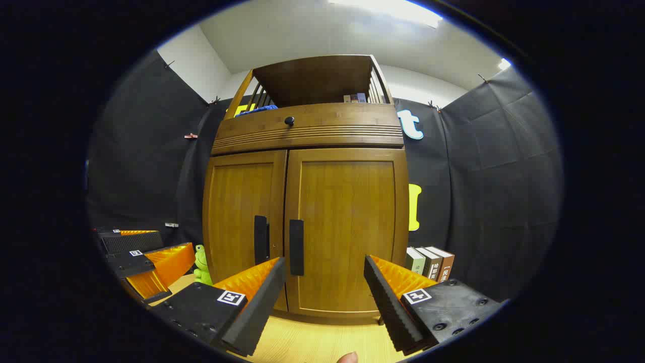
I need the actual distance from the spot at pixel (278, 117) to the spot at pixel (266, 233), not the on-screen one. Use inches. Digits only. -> 13.8
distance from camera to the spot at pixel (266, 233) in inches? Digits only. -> 13.1
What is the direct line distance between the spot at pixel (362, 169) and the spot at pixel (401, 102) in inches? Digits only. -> 41.3
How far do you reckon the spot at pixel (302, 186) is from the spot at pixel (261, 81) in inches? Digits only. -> 29.5
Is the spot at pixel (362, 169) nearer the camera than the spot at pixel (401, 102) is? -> yes
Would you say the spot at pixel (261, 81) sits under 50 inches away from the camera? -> yes
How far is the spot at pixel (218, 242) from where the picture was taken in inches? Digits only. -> 14.3
